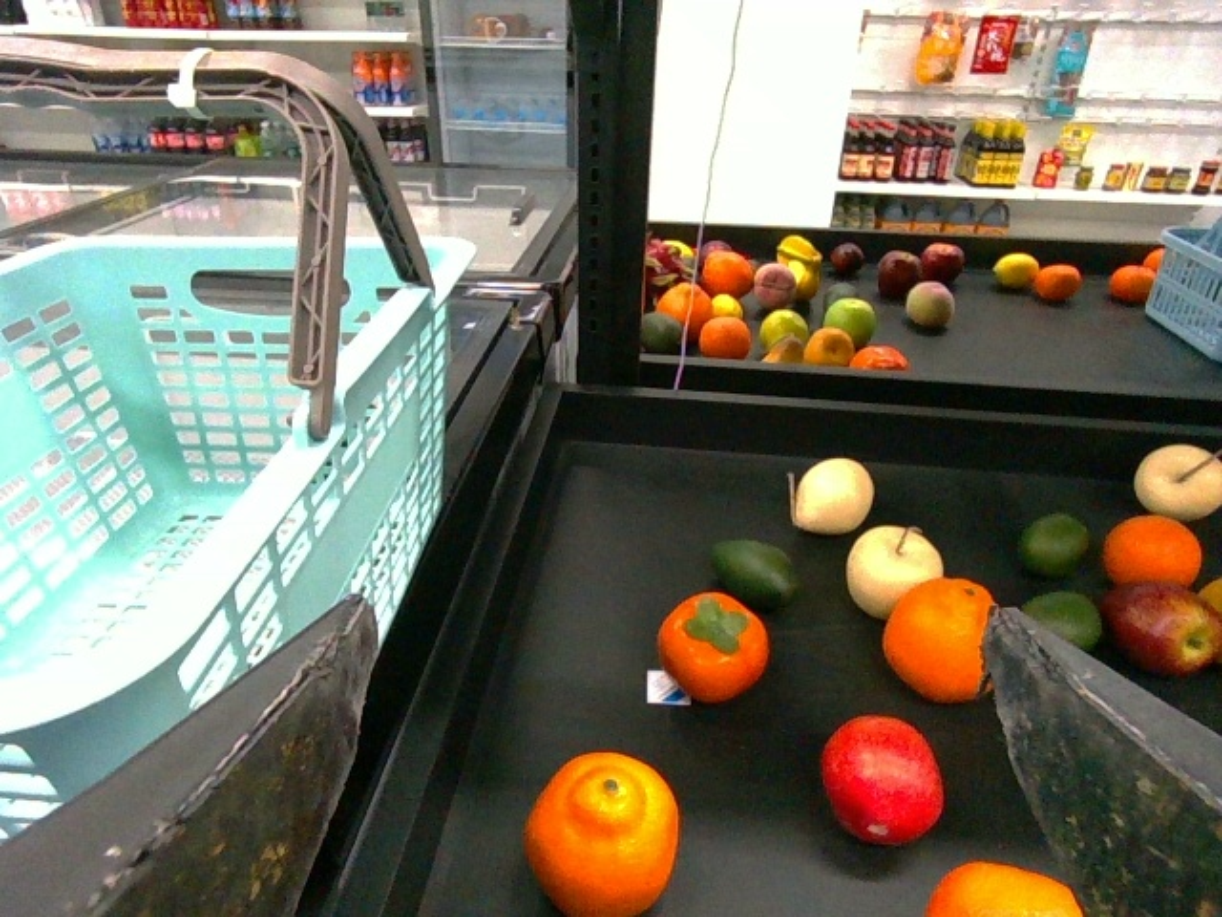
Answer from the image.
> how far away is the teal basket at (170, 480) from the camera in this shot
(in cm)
54.3 cm.
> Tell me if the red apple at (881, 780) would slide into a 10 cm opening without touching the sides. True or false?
True.
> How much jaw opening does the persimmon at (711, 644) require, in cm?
8.3 cm.
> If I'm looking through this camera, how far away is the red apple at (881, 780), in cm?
48.5 cm.
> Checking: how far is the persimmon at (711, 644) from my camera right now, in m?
0.584 m.
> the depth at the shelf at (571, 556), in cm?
76.7 cm.
